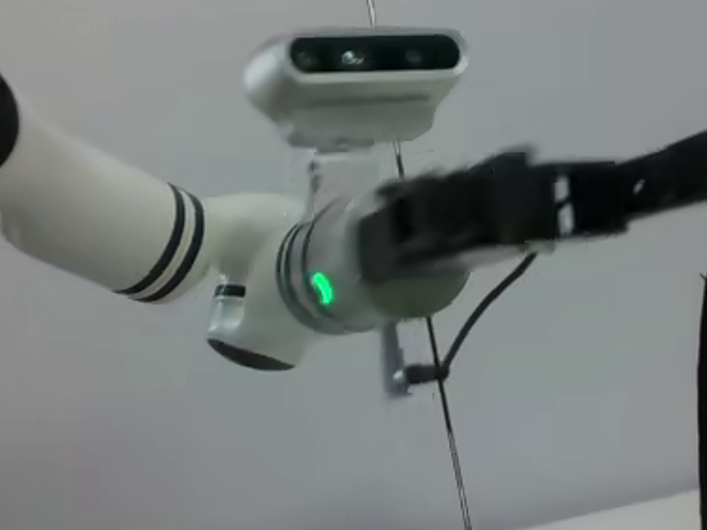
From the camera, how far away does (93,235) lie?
1.707 feet

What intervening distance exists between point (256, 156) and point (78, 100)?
0.436ft

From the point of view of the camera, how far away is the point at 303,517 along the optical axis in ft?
2.825

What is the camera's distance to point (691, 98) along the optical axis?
853mm

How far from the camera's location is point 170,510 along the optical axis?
86.1 centimetres

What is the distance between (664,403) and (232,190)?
365 mm

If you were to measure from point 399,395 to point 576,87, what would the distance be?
26.9 cm

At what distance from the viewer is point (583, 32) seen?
0.850m

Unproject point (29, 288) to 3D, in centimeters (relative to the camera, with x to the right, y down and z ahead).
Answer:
(-23.4, 1.7, 85.3)

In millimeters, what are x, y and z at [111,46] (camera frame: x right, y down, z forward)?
(-174, -159, 845)

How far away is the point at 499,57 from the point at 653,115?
0.126 m

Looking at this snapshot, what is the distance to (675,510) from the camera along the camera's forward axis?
31.75 inches

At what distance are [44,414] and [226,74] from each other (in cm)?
28.2

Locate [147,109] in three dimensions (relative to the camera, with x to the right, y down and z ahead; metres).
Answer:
(-0.150, -0.114, 0.848)

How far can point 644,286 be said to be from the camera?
0.857 m

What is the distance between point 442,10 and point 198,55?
0.603ft

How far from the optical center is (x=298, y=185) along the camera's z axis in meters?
0.852

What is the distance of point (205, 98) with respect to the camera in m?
0.849
